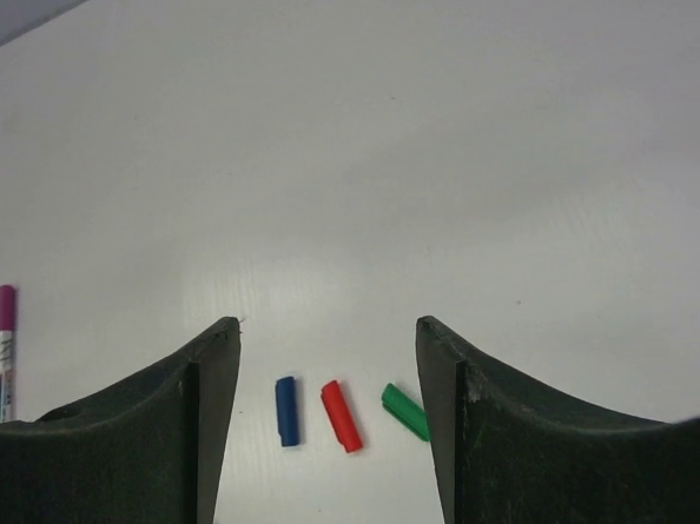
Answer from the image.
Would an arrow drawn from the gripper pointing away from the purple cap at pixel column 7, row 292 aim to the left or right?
right
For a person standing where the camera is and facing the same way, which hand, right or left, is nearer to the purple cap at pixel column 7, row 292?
left
